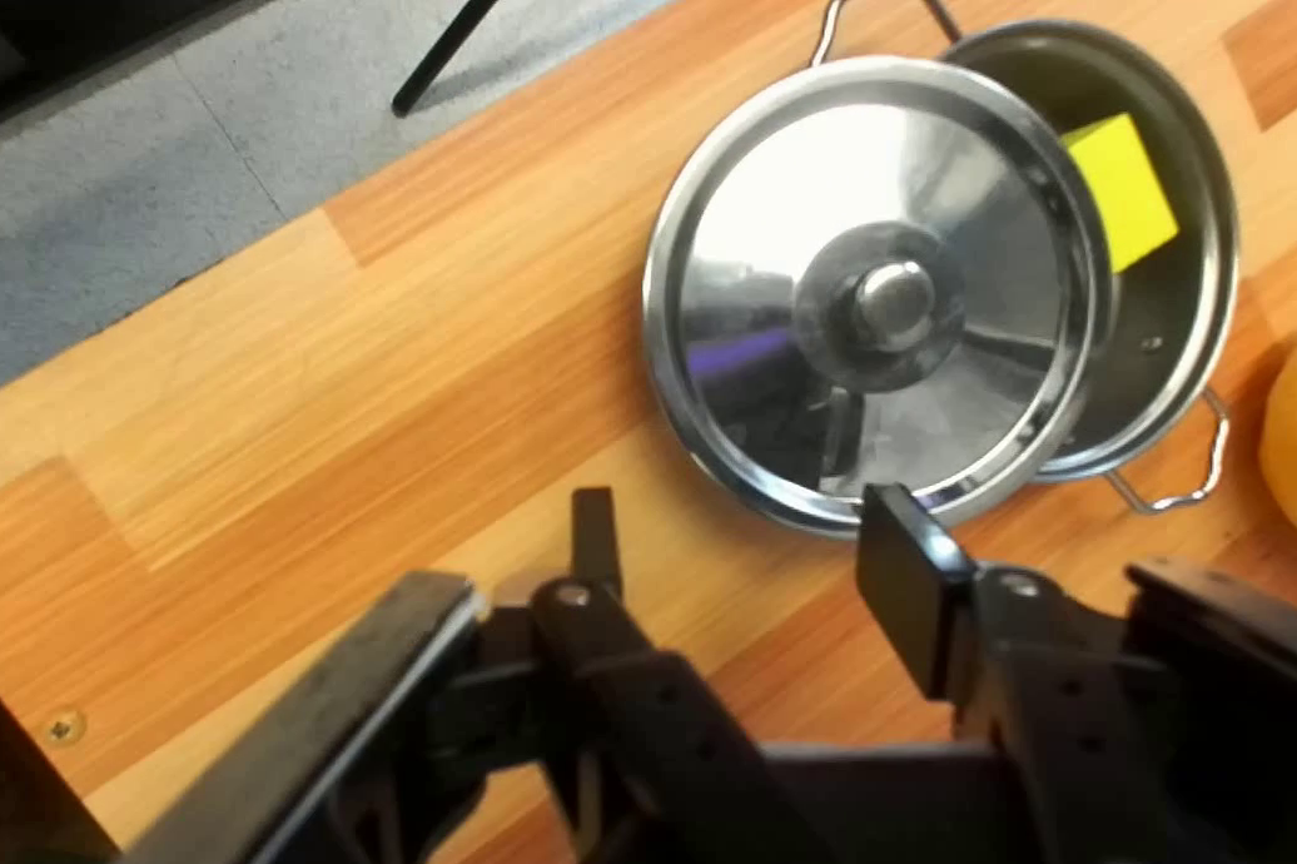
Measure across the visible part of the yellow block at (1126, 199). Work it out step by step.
Actual span ≈ 3.2 cm
Opposite edges: (1098, 122), (1147, 255)
Apparent span = √((1147 − 1098)² + (255 − 122)²) = 142 px
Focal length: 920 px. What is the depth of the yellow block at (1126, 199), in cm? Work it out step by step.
Depth = focal length × actual span / apparent span = 920 × 3.2 / 142 = 20.7 cm
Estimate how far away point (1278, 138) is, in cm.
25.3
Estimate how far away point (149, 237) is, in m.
0.713
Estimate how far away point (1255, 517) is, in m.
0.257
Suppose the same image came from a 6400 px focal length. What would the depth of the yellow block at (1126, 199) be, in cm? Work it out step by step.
Depth = focal length × actual span / apparent span = 6400 × 3.2 / 142 = 144.2 cm
